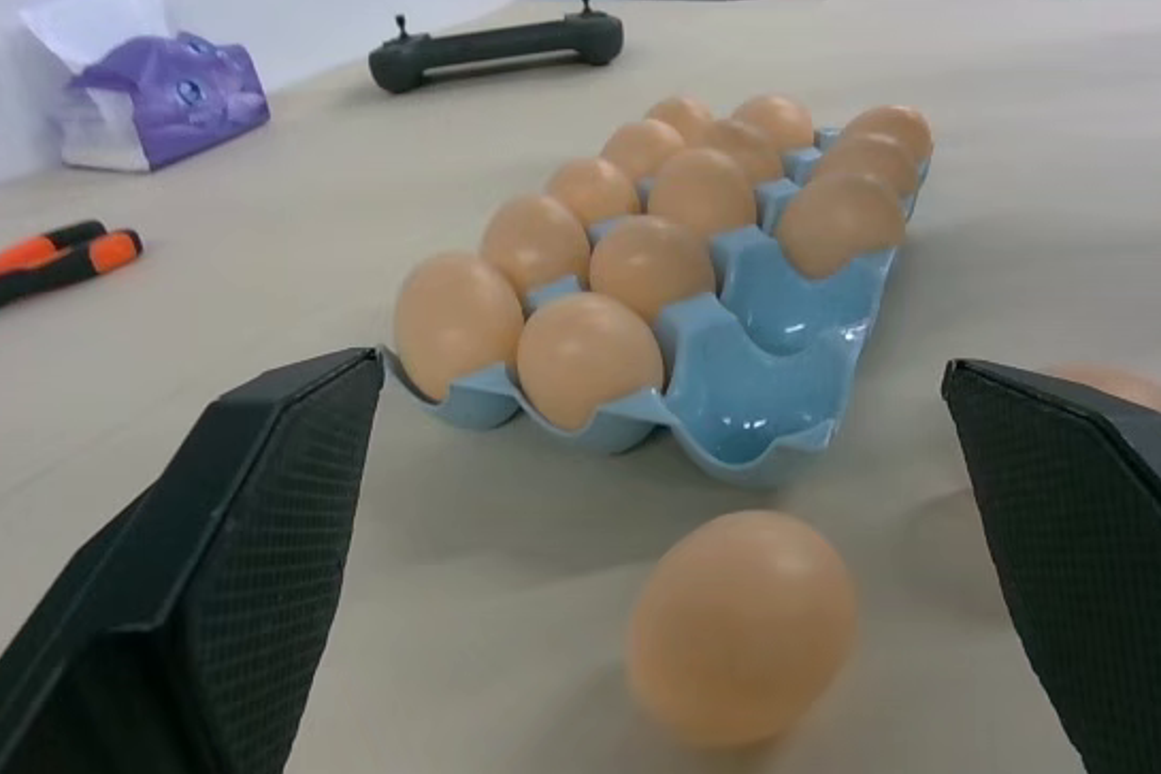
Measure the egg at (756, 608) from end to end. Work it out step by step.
Actual span ≈ 4.6 cm
Edges: (659, 720), (821, 536)
Span in pixels = √((821 − 659)² + (720 − 536)²) = 245 px
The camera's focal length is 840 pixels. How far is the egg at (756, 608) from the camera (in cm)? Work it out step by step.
Distance from the camera = focal length × actual span ÷ span in pixels = 840 × 4.6 ÷ 245 = 15.8 cm
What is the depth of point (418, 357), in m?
0.252
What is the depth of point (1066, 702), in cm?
7.5
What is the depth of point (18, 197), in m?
0.561
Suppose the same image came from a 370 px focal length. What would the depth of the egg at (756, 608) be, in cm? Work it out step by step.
Distance from the camera = focal length × actual span ÷ span in pixels = 370 × 4.6 ÷ 245 = 6.9 cm
